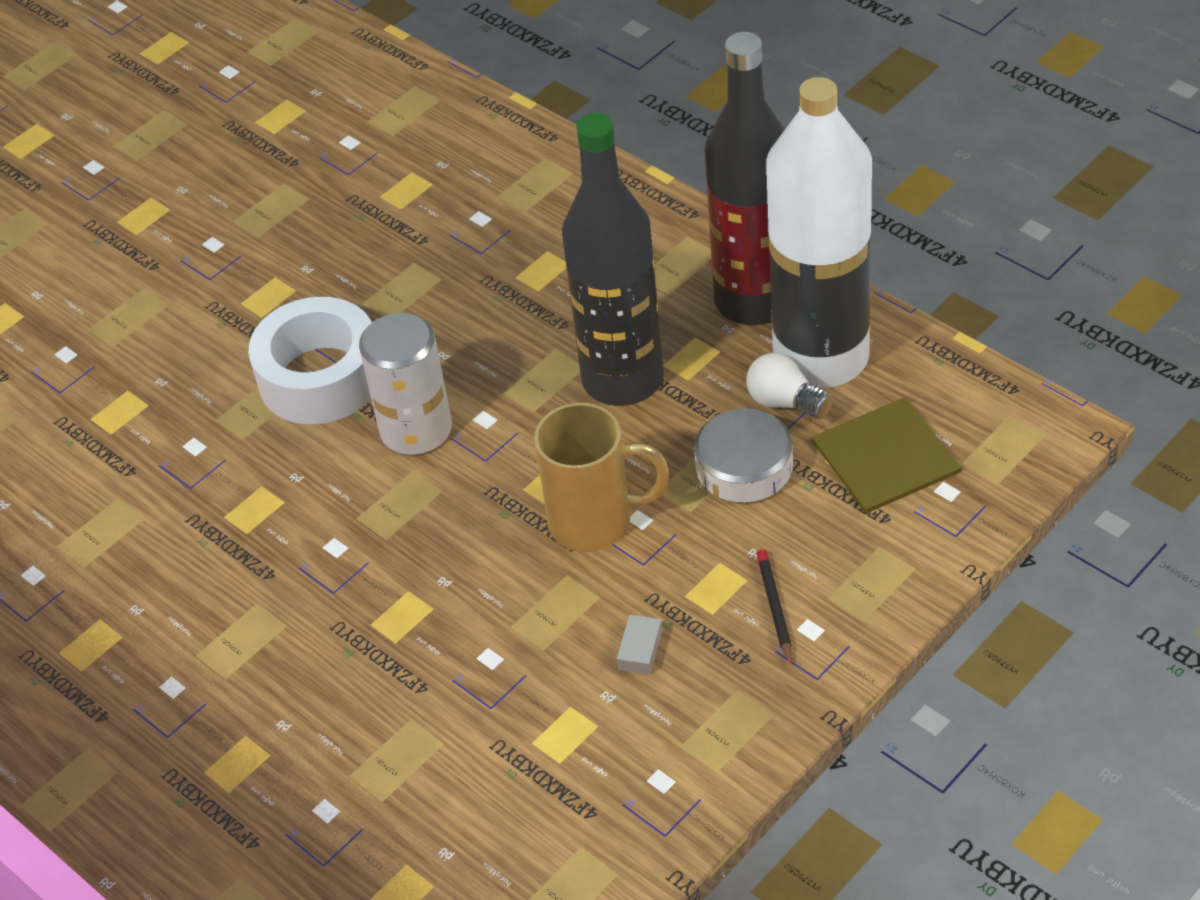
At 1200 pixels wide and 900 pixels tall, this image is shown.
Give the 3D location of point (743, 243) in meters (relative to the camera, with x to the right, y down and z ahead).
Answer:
(0.128, -0.184, 1.981)

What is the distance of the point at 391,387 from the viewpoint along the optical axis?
191.8cm

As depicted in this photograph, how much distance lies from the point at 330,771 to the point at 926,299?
147.8 cm

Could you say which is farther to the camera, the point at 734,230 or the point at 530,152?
the point at 530,152

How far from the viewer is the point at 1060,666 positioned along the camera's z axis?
2.609 metres

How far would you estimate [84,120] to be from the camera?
7.658 feet

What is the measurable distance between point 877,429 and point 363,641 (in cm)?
48.7

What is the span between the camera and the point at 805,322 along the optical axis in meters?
1.942

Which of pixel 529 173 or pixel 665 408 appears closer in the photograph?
pixel 665 408

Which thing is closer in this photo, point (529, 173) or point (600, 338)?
point (600, 338)

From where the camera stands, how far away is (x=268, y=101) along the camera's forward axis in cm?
232.9

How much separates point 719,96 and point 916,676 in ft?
3.558

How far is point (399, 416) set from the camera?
76.60 inches

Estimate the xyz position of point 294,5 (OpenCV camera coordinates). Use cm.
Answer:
(-33.5, -48.7, 243.3)

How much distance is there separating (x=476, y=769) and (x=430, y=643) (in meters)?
0.133

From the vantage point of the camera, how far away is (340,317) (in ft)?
6.704

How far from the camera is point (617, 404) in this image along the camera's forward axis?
2007 mm
